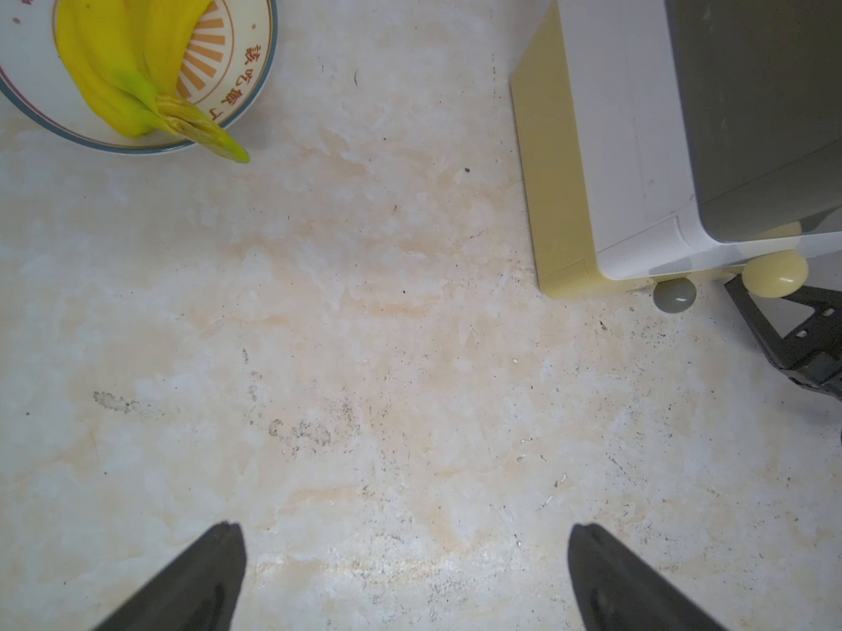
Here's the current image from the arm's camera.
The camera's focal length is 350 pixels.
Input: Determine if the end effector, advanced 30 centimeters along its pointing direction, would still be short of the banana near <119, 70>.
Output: No.
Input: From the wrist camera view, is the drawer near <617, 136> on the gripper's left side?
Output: No.
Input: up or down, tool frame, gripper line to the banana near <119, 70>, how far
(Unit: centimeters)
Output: Up: 12.5 centimeters.
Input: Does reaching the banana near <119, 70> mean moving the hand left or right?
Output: Left.
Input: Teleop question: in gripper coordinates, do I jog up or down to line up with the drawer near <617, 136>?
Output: Up.
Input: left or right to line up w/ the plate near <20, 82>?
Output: Left.
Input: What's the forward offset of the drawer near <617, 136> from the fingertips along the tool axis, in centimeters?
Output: About 16.8 centimeters.
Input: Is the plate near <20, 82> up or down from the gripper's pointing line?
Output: Up.
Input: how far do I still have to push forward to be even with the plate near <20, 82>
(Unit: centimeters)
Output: About 22.9 centimeters.
